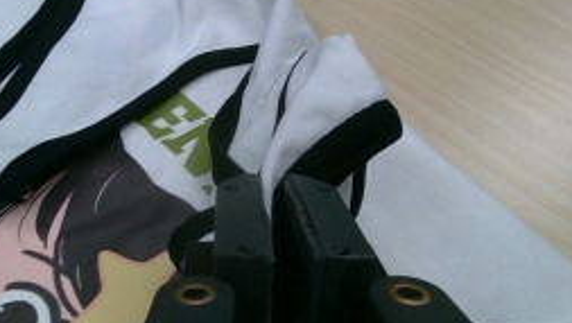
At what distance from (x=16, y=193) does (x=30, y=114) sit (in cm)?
4.1

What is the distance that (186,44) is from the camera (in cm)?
21.2

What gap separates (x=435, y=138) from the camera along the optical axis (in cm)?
20.2

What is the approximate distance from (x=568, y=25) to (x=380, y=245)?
0.588ft

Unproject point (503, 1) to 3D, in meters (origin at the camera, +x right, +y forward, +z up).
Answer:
(0.112, 0.276, 0.083)

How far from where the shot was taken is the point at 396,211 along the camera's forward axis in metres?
0.172

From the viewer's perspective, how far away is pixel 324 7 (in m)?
0.256

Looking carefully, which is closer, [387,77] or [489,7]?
[387,77]

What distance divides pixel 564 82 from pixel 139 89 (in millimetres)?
186

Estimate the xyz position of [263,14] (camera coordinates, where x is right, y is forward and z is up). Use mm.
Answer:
(-11, 220, 64)

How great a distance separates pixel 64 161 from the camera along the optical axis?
165 millimetres

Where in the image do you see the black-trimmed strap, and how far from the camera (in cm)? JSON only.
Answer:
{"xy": [313, 105], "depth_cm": 11.2}

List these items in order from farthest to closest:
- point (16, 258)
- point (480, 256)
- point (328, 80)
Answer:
point (480, 256)
point (16, 258)
point (328, 80)

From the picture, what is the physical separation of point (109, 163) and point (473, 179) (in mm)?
133

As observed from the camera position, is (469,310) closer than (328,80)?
No

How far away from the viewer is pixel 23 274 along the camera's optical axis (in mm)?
138

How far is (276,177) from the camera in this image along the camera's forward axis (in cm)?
10.5

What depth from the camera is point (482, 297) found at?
0.484 ft
